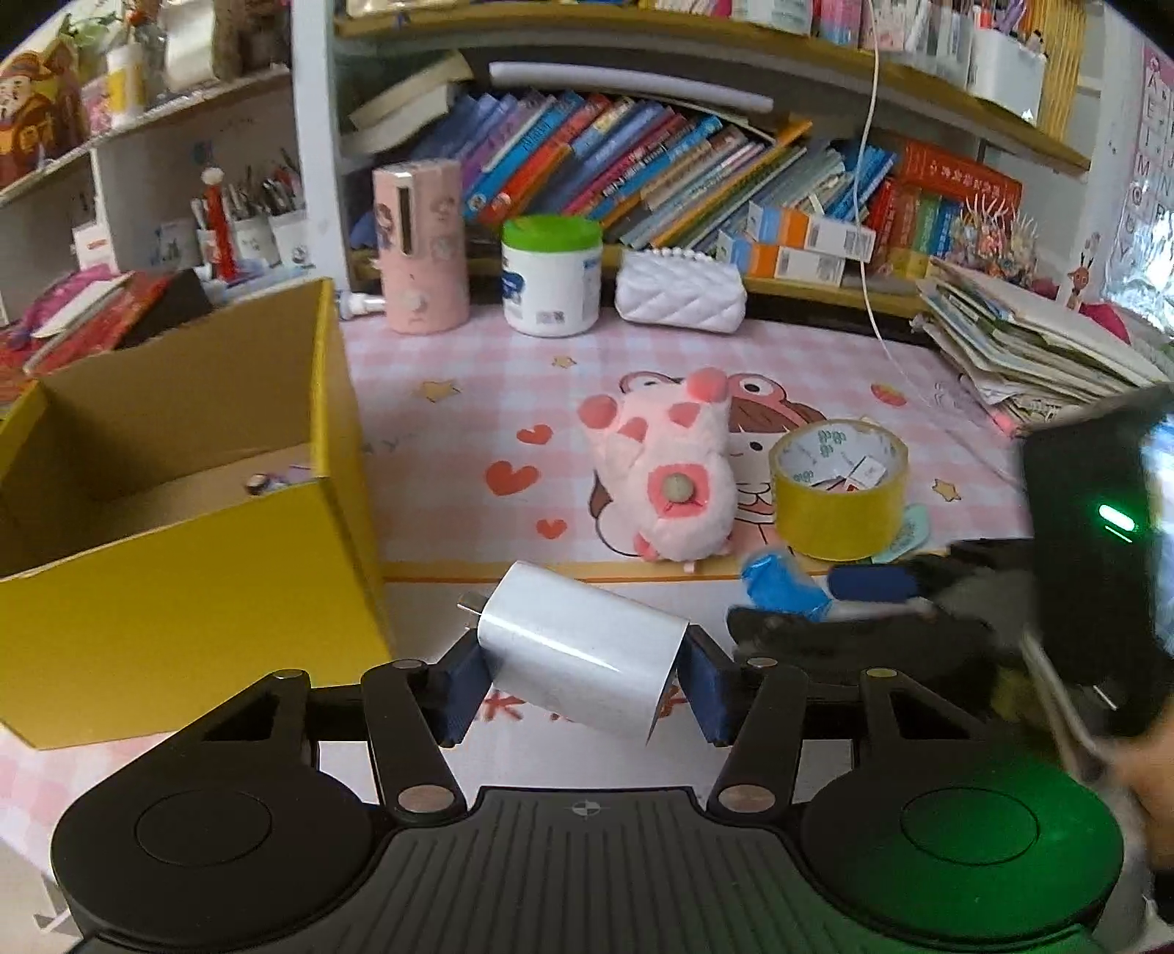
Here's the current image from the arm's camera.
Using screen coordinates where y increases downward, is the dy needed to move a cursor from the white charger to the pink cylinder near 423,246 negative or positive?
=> Negative
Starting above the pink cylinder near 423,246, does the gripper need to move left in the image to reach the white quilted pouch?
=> No
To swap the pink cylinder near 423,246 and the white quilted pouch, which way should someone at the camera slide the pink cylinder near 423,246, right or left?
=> Right
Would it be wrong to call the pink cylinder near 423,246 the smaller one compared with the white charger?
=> Yes
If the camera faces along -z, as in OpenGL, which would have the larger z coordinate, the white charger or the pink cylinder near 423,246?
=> The white charger
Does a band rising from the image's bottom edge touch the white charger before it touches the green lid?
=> Yes
